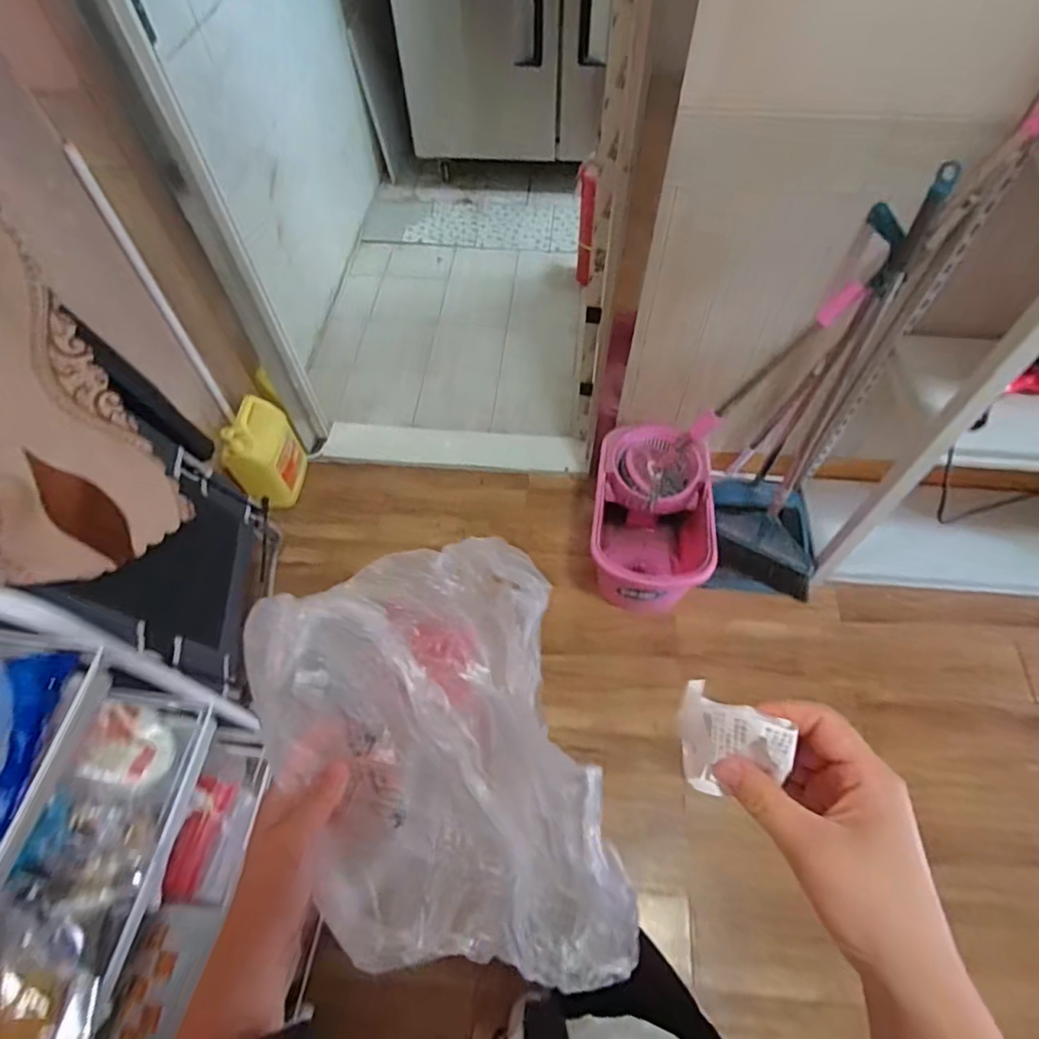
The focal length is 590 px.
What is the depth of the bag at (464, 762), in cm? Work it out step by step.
Edges: (426, 547), (545, 989)
True size ≈ 34.4 cm
Size in pixels = √((545 − 426)² + (989 − 547)²) = 458 px
Depth = focal length × true size / size in pixels = 590 × 34.4 / 458 = 44.3 cm
